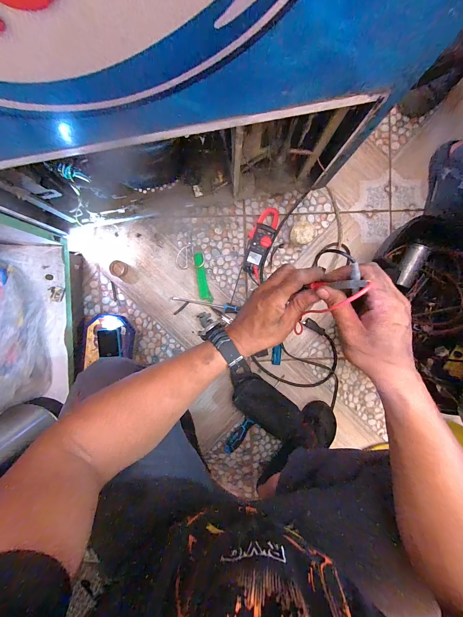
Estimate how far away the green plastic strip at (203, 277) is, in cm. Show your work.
Endpoints: (196, 252), (207, 302)
Actual size ~ 13.9 cm
Size in the image = sqrt((207 - 196)**2 + (302 - 252)**2) = 51 px
Focal length ~ 240 px
Distance from the camera = focal length * actual size / size in the image = 240 * 13.9 / 51 = 65.4 cm
